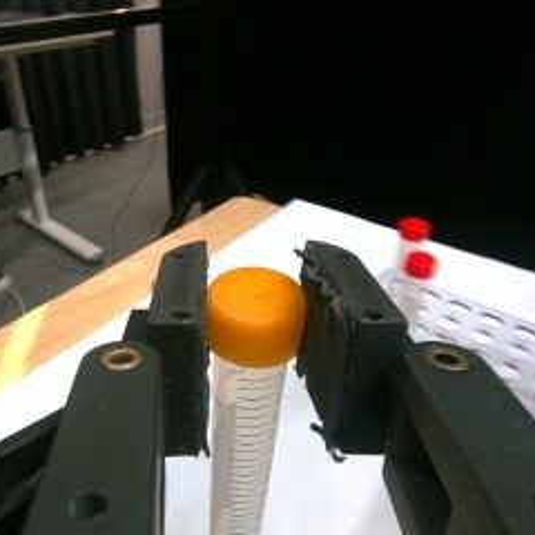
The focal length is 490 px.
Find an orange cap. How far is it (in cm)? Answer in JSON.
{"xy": [253, 315], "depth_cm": 8.5}
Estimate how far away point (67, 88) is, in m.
2.252
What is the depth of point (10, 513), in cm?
6.2
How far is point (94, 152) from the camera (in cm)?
255.0
